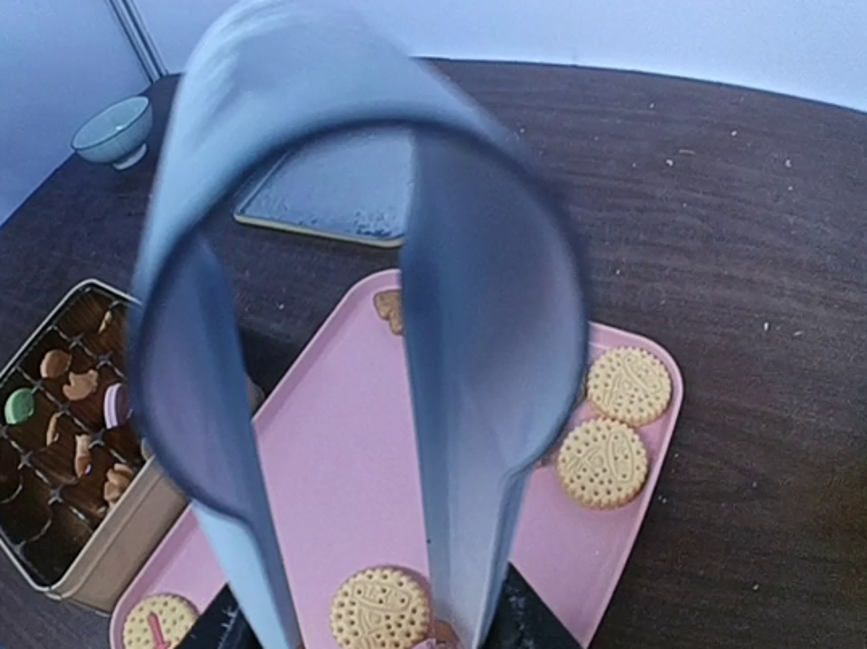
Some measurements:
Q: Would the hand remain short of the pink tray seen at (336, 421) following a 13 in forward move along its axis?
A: no
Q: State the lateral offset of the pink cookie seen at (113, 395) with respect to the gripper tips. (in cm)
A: left by 15.9 cm
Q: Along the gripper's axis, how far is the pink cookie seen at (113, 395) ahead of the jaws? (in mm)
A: 196 mm
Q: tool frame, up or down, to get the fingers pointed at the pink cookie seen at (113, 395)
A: down
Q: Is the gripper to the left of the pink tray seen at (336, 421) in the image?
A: no
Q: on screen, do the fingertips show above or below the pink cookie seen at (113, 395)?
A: below
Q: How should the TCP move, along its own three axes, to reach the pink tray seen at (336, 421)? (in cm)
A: left by 2.1 cm, down by 10.7 cm and forward by 19.8 cm
